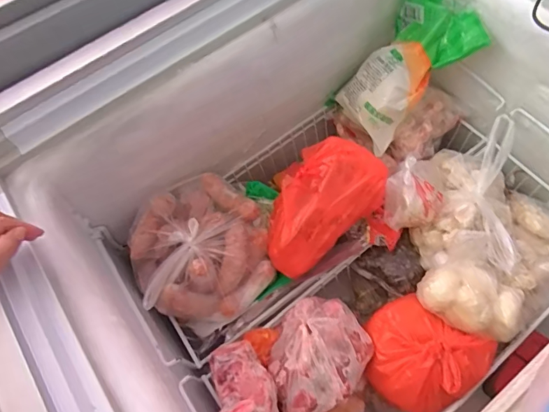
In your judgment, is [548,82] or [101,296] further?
[548,82]

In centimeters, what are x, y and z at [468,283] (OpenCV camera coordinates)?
(31.2, 12.4, 67.4)

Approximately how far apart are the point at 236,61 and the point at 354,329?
45.5 centimetres

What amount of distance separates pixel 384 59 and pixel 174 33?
0.389m

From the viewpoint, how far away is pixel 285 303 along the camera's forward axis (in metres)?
0.765

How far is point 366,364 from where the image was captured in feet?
2.178

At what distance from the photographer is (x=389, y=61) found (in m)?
0.784

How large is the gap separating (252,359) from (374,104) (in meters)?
0.495

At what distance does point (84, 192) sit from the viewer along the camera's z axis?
0.642 meters

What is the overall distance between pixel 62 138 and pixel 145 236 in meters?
0.206

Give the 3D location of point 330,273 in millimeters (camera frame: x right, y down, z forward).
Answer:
(103, 122, 777)

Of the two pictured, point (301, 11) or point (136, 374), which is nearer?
point (136, 374)

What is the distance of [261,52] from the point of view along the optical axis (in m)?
0.667

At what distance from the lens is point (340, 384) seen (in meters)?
0.622

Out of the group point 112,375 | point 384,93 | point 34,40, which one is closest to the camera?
point 112,375

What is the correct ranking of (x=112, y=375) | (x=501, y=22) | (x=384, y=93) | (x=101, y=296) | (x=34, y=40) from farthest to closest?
1. (x=384, y=93)
2. (x=501, y=22)
3. (x=34, y=40)
4. (x=101, y=296)
5. (x=112, y=375)

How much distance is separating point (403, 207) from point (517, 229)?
22.9 cm

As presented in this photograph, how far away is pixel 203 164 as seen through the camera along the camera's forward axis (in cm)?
80.0

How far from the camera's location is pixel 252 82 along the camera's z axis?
2.321 ft

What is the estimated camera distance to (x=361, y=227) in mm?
784

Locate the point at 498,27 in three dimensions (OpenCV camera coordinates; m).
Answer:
(0.361, -0.286, 0.662)

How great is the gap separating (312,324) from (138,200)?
36.6 centimetres

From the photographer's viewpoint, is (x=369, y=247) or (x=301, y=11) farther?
(x=369, y=247)
